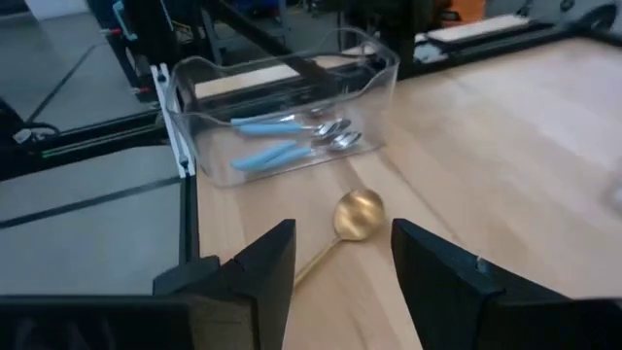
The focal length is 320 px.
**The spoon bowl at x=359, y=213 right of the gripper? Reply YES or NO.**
YES

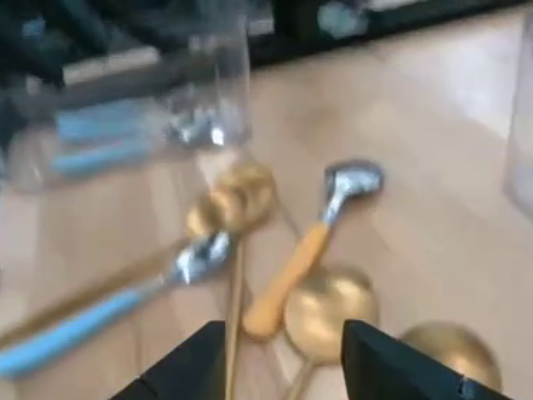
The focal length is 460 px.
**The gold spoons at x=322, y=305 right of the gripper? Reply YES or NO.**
YES

